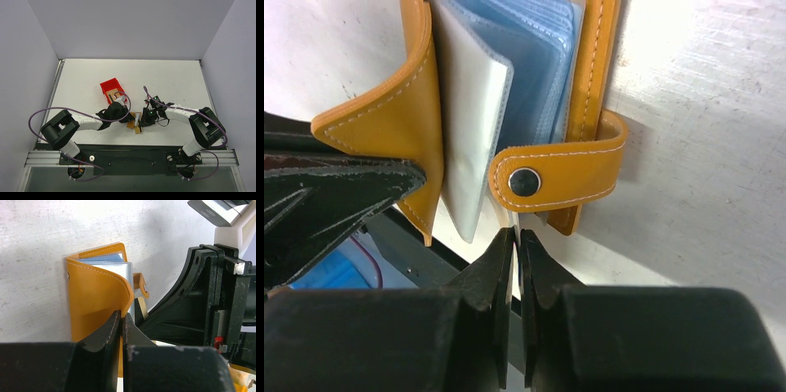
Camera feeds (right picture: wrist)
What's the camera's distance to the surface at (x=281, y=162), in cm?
It's roughly 9.9 centimetres from the lens.

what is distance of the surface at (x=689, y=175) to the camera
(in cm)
9.8 centimetres or so.

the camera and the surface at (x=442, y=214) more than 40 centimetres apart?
No.

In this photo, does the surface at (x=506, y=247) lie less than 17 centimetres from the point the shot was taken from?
Yes.

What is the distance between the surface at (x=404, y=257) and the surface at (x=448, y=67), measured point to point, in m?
Approximately 0.331 metres.

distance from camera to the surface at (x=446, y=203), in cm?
Maybe 15.3 centimetres.

